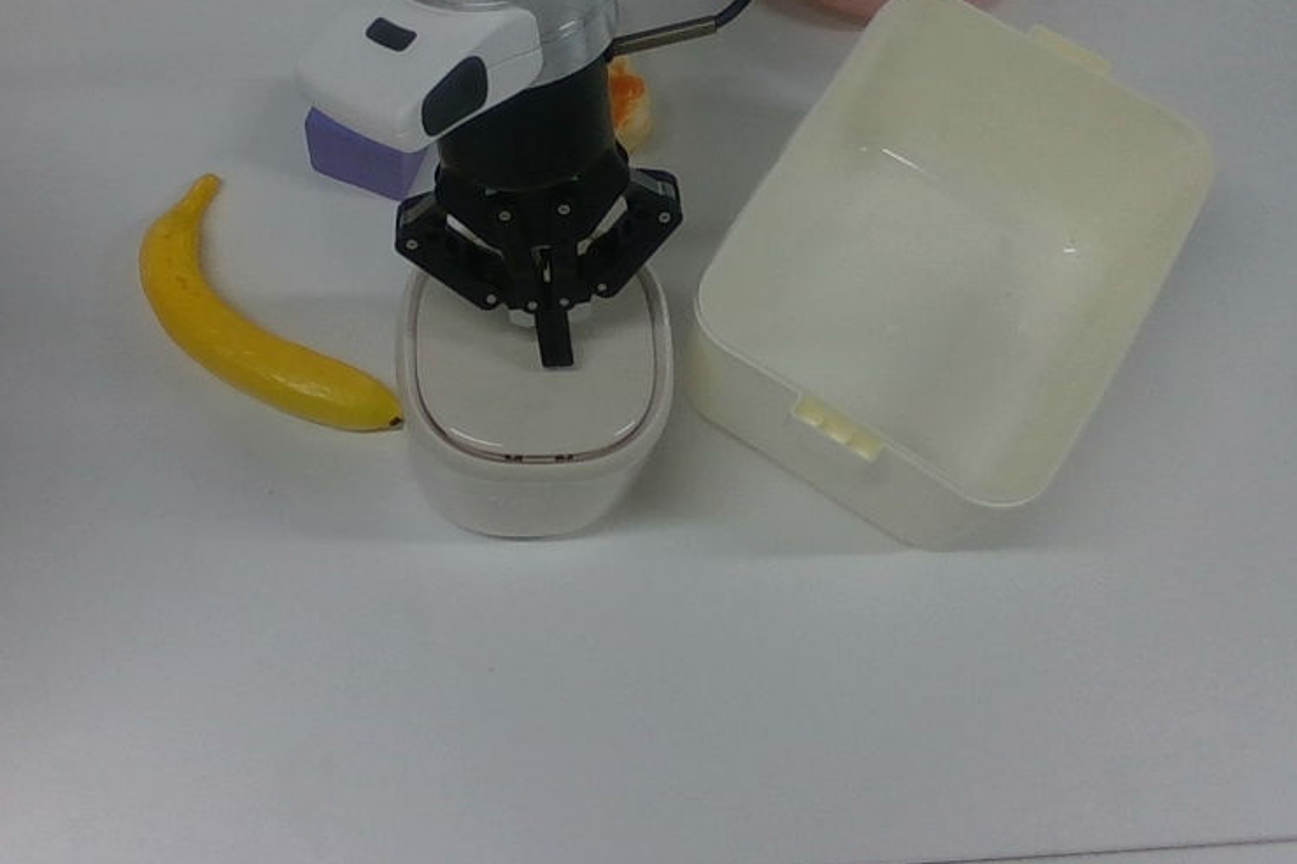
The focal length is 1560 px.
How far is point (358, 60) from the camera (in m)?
0.57
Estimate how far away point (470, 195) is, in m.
0.67
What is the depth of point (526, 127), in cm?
61.2
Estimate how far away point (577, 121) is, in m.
0.62
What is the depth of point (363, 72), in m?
0.57
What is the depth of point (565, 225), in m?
0.67
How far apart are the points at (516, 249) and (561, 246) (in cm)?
2.0
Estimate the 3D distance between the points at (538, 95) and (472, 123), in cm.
2.9
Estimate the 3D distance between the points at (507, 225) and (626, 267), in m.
0.06
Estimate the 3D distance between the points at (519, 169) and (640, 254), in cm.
9.1
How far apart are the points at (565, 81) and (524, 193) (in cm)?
5.0
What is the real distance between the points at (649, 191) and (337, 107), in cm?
16.3
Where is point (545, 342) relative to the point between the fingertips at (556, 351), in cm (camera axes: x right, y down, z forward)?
-0.6, -0.5, -1.9
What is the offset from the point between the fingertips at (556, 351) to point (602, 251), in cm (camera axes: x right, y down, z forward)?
1.9, -4.8, -3.2
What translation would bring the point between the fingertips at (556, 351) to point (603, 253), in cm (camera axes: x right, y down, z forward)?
2.0, -4.7, -3.4
